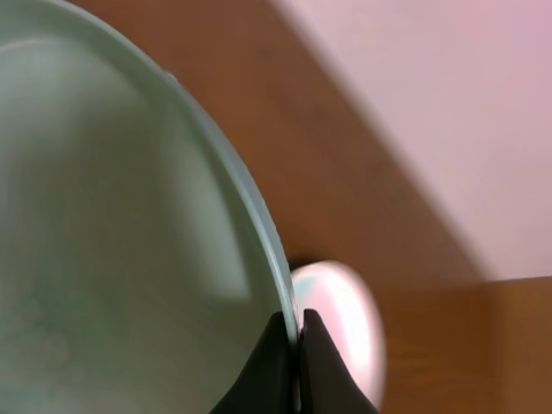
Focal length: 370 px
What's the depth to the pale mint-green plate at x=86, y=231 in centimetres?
The depth is 14.1 cm.
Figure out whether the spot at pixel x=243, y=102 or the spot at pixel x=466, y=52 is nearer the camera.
I'd say the spot at pixel x=243, y=102.
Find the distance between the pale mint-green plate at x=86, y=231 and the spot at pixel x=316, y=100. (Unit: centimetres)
Best guess: 42.6 cm.
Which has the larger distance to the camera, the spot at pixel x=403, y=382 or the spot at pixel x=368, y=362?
It's the spot at pixel x=403, y=382.
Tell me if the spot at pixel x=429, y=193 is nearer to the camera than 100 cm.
Yep
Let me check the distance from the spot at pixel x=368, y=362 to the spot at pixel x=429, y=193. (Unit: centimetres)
It's about 38.4 cm.
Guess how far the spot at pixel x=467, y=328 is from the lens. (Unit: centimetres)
Close to 72.2 cm.
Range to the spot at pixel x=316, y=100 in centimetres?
The camera is 51.6 cm from the spot at pixel x=316, y=100.
